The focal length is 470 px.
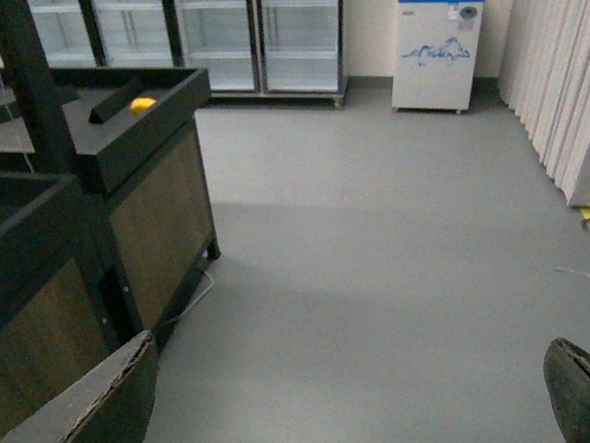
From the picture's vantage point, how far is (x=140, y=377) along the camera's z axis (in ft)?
0.290

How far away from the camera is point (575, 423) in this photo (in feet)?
0.279

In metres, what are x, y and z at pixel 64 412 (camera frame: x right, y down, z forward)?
(-0.036, 0.030, 0.073)

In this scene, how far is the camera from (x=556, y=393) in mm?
92

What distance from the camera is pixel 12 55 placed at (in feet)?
2.737

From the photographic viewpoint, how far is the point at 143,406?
9.0 centimetres

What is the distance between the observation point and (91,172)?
973mm

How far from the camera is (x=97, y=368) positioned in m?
0.083

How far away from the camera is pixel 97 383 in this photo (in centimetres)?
8.0

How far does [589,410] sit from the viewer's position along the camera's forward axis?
0.081 metres
